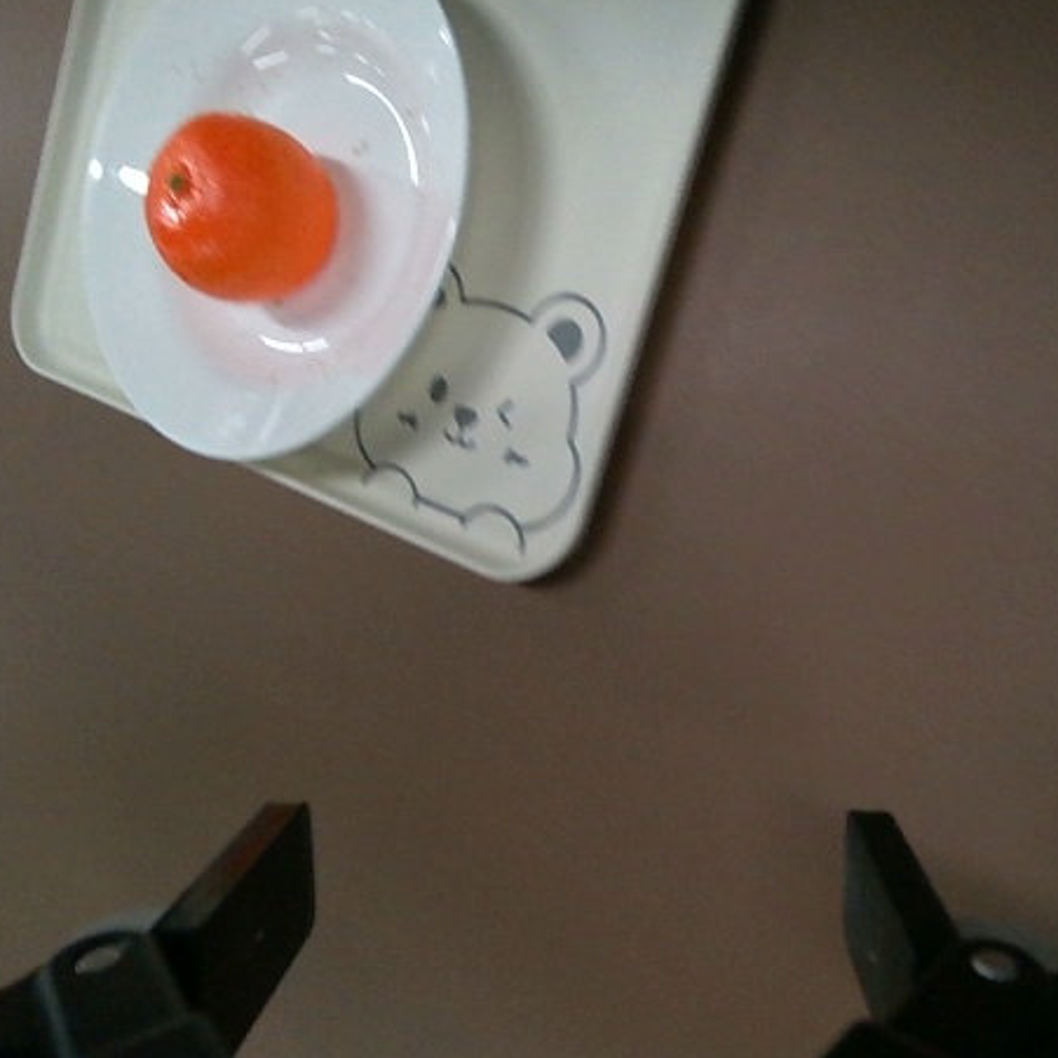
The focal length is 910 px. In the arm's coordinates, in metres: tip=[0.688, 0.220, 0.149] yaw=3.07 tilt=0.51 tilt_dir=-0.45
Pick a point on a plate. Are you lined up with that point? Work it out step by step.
Plate: pixel (320, 34)
Where the gripper would land: (825, 703)
Offset right in the picture ≈ -0.224 m
Offset up in the picture ≈ 0.291 m
Picture right, in the arm's axes = (cos(yaw), sin(yaw)) = (cos(3.07), sin(3.07)) = (-0.997, 0.072)
Picture up, in the arm's axes = (-sin(yaw), cos(yaw)) = (-0.072, -0.997)
Move = offset right × picture right + offset up × picture up = -0.224 × (-0.997, 0.072) + 0.291 × (-0.072, -0.997) = (0.202, -0.306) m
Target = tip + move = (0.688, 0.220) + (0.202, -0.306) = (0.890, -0.086) m
Length of the move = √(0.202² + (-0.306)²) = 0.367 m
Lined up (within 0.02 m)? 0.367 ≥ 0.02, so no
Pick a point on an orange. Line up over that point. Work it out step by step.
Orange: pixel (242, 202)
Where the gripper would land: (825, 703)
Offset right in the picture ≈ -0.211 m
Offset up in the picture ≈ 0.191 m
Picture right, in the arm's axes = (cos(yaw), sin(yaw)) = (cos(3.07), sin(3.07)) = (-0.997, 0.072)
Picture up, in the arm's axes = (-sin(yaw), cos(yaw)) = (-0.072, -0.997)
Move = offset right × picture right + offset up × picture up = -0.211 × (-0.997, 0.072) + 0.191 × (-0.072, -0.997) = (0.197, -0.206) m
Target = tip + move = (0.688, 0.220) + (0.197, -0.206) = (0.885, 0.014) m
Length of the move = √(0.197² + (-0.206)²) = 0.285 m
Lined up before the move (within 0.02 m)? 0.285 ≥ 0.02, so no
